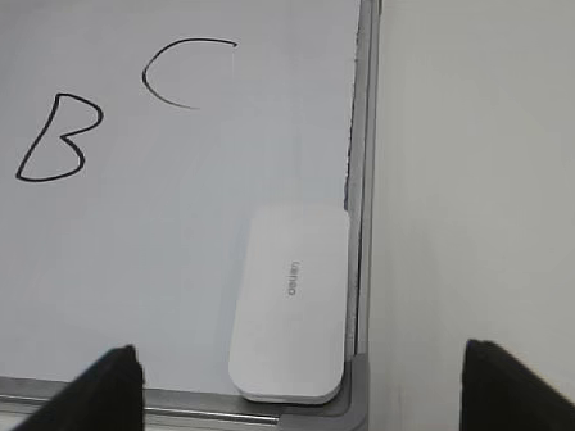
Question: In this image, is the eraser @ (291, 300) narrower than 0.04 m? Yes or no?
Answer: No.

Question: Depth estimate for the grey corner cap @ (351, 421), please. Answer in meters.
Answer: 0.322 m.

